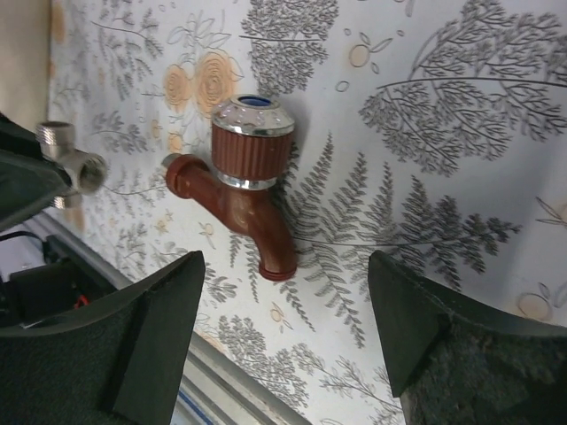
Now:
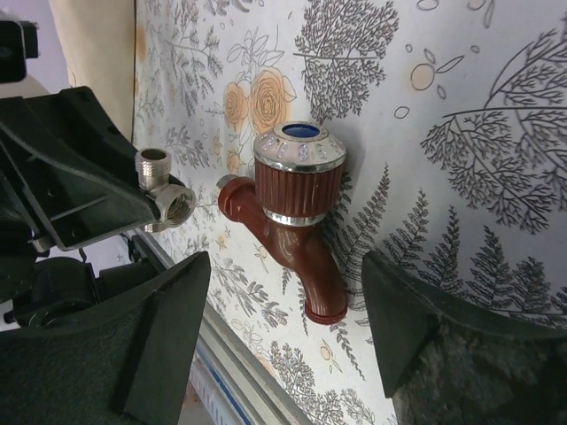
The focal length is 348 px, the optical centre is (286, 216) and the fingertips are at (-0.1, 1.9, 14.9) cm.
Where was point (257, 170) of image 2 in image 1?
[214, 137]
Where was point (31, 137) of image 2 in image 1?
out of view
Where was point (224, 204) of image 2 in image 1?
[172, 180]
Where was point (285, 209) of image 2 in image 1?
[243, 172]
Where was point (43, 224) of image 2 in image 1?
out of view
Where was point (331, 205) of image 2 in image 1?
[281, 172]
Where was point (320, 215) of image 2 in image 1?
[273, 179]
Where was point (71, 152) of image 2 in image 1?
out of view
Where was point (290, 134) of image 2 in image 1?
[246, 103]
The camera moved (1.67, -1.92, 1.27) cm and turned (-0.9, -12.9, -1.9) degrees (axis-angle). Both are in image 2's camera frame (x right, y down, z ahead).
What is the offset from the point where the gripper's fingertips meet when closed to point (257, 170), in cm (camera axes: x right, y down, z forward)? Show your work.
In image 1: (214, 137)
Lens distortion: small
With the camera's turn undone = (214, 137) rotated by (0.9, 12.9, 1.9) degrees = (296, 132)
Disparity in x = 296 − 257 = 39 px
Pixels from centre = 296 − 286 = 10 px
Depth = (focal length × move right − pixels from centre × move ahead) ÷ disparity = (348 × 1.67 − 10 × 1.27) ÷ 39 = (581.16 − 12.7) ÷ 39 = 568.46 ÷ 39 = 14.6 cm
Right of the camera = (x − centre x) × depth ÷ focal length = (257 − 286) × 14.6 ÷ 348 = -1.2 cm
Down from the camera = (y − centre y) × depth ÷ focal length = (170 − 216) × 14.6 ÷ 348 = -1.9 cm
From the fingertips = (right, down, depth) − fingertips = (-1.2, -1.9, 14.6) − (-0.1, 1.9, 14.9) = (-1.1, -3.8, -0.3) cm
Would closing now pinch that exact spot? no
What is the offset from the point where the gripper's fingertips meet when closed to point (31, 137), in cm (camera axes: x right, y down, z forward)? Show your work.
In image 1: out of view, so can't triangulate
Depth ≈ 20.6 cm
Right of the camera ≈ -15.3 cm
Down from the camera ≈ -4.7 cm
From the fingertips = (right, down, depth) − fingertips = (-15.3, -4.7, 20.6) − (-0.1, 1.9, 14.9) = (-15.2, -6.6, 5.7) cm
Would closing now pinch that exact spot? no
